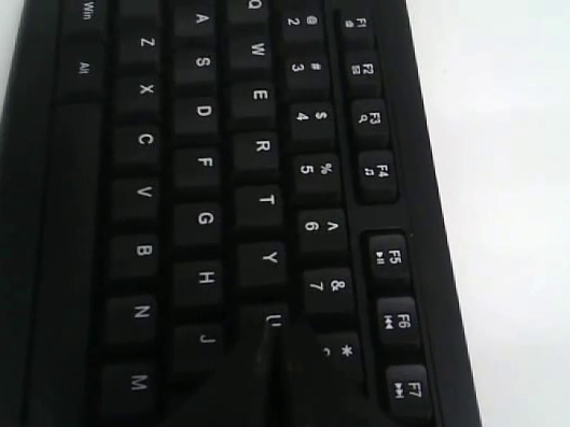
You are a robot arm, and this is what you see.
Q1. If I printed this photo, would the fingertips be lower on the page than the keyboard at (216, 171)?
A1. Yes.

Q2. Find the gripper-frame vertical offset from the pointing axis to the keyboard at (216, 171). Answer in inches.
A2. Up 1.3 inches.

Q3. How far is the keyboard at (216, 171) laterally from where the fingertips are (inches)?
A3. Left 0.7 inches.

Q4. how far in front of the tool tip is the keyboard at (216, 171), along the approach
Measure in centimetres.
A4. 6.6 centimetres.

